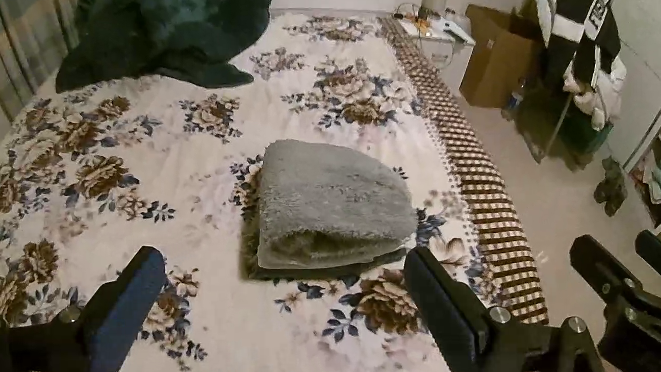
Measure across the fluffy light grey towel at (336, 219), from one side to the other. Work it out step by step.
Physical span ≈ 24.1 cm
Edge pixels: (336, 146), (336, 266)
Span in pixels = 266 - 146 = 120 px
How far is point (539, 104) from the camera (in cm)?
163.0
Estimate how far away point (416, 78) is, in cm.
109.7
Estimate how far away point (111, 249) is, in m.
0.614
